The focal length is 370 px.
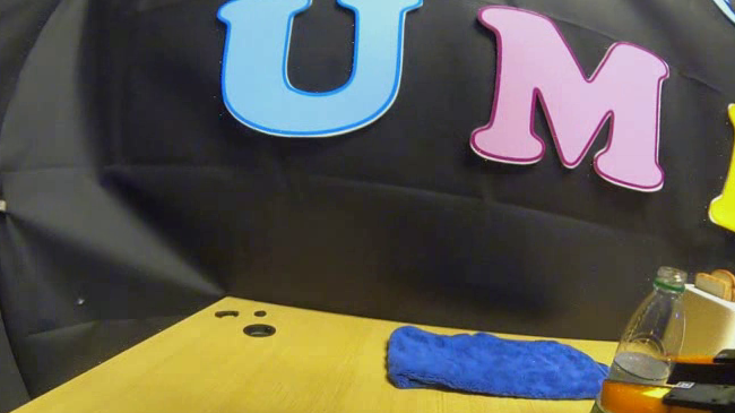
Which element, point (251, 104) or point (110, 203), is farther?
point (110, 203)

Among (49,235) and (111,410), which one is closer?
(111,410)

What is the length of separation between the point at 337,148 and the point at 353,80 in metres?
0.124

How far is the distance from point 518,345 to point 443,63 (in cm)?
49.3

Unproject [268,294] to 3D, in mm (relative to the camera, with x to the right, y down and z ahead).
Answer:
(-186, 183, 640)

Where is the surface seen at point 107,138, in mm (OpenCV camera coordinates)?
(-507, -191, 588)

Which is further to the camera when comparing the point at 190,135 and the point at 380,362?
the point at 190,135

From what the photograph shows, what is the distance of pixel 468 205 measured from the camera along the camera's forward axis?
54.3cm

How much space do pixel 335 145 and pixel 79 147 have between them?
523 millimetres

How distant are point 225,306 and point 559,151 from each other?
67.0cm

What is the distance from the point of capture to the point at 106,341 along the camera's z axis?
57.0 cm

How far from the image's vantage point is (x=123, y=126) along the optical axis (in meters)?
0.583

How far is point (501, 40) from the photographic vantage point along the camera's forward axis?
477mm

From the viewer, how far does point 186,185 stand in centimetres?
59.8

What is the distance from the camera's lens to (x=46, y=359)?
0.448m

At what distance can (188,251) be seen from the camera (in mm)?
636

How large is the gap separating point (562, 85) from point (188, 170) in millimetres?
636

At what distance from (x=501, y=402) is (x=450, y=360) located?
0.095 metres

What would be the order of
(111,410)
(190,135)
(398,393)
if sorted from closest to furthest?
(111,410), (398,393), (190,135)

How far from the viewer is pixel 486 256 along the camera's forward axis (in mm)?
556

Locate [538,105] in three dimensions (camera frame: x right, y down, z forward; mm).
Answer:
(256, -186, 491)

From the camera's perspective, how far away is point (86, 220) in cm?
56.6

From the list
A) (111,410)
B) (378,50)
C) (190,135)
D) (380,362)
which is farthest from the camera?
(190,135)
